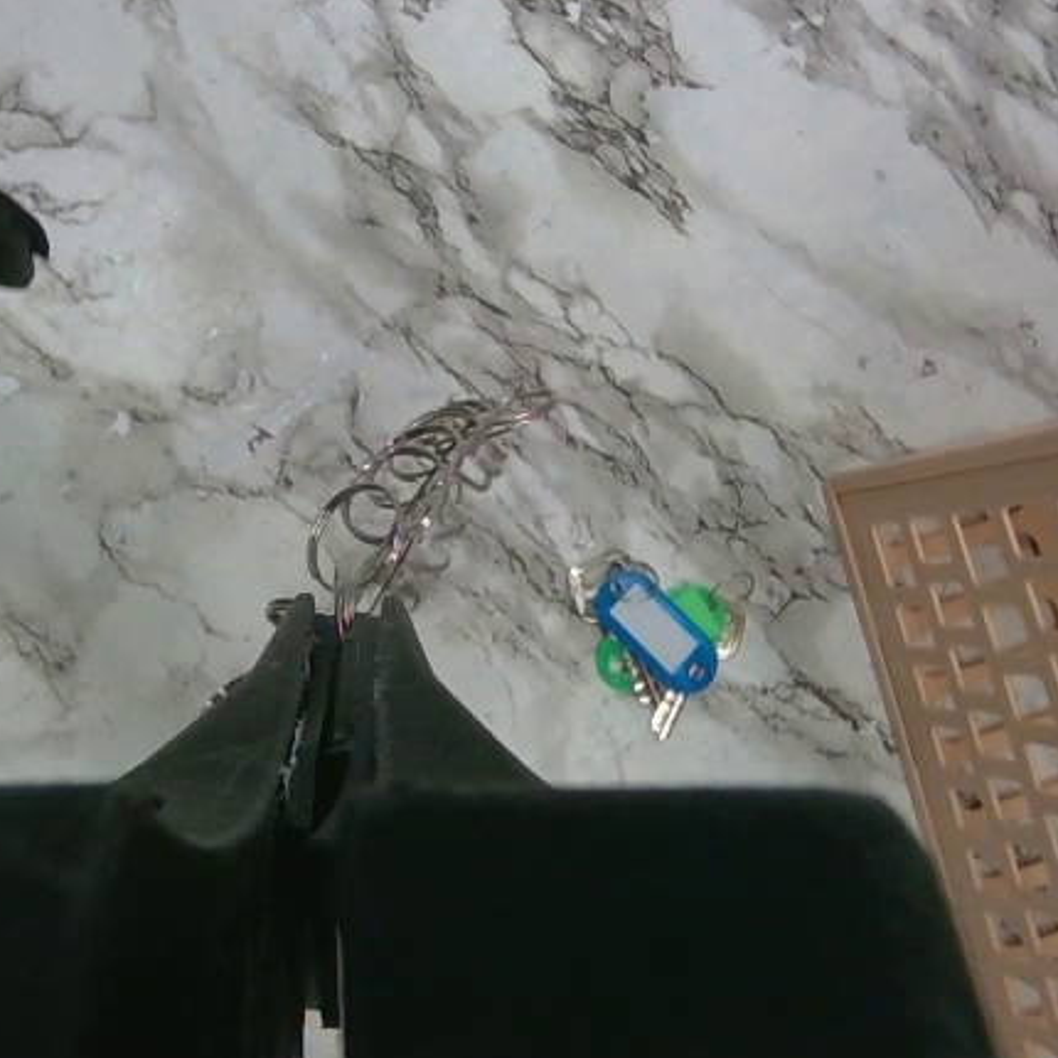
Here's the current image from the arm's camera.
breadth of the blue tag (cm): 2
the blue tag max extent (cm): 5
